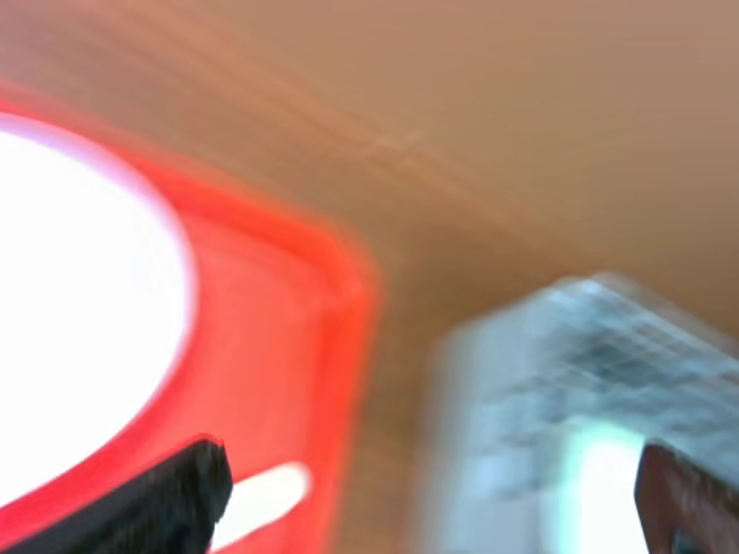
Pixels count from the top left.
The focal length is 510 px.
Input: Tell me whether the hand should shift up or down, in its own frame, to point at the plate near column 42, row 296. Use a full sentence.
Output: In the gripper frame, pointing straight at the plate near column 42, row 296 requires the gripper to move down.
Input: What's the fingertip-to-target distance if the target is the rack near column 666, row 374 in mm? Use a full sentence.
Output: The rack near column 666, row 374 is located 329 mm from the end effector's fingertips.
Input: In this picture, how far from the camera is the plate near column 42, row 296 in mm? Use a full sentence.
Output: The plate near column 42, row 296 appears at a camera distance of 253 mm.
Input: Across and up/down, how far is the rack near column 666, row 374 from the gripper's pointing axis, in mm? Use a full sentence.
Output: To line the gripper up with the rack near column 666, row 374 in its own frame, it should move 175 mm right and 146 mm down.
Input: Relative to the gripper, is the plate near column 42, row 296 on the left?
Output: Yes
